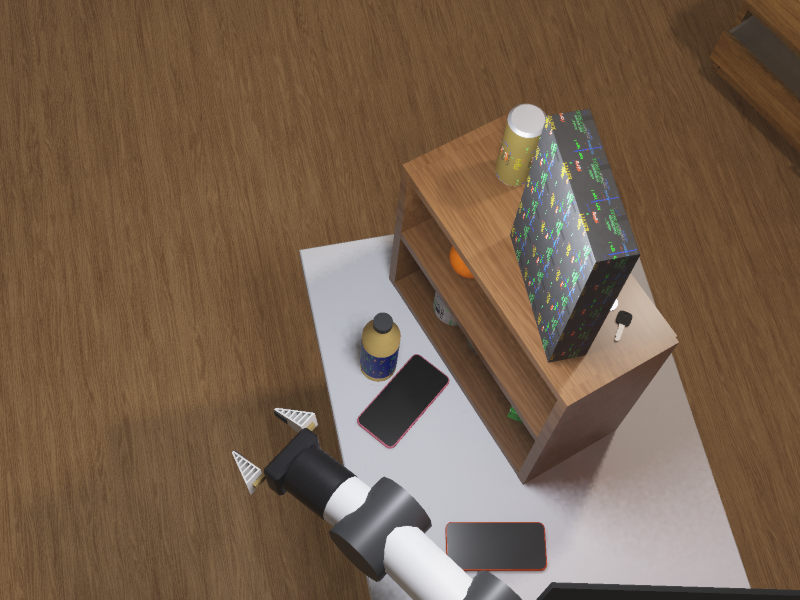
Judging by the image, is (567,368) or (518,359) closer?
(567,368)

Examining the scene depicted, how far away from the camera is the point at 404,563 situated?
1496 millimetres

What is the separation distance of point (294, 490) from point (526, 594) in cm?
43.1

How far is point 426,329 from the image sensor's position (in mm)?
1934

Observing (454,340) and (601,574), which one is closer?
(601,574)

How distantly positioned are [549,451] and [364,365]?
0.336 metres

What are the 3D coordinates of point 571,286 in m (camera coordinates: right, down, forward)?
(0.201, -0.016, 1.374)

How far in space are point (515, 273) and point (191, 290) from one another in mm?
1339

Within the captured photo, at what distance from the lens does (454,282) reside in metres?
1.777

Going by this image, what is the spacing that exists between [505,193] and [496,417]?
0.411m

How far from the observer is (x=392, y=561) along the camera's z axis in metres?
1.505

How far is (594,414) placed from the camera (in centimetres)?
167.2

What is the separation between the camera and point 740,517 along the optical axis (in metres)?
2.611

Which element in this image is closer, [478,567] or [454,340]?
[478,567]

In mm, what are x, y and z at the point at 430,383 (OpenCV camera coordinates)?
(50, 136, 1905)

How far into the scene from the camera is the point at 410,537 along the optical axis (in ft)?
4.964

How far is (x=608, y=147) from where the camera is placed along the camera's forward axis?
9.840 ft
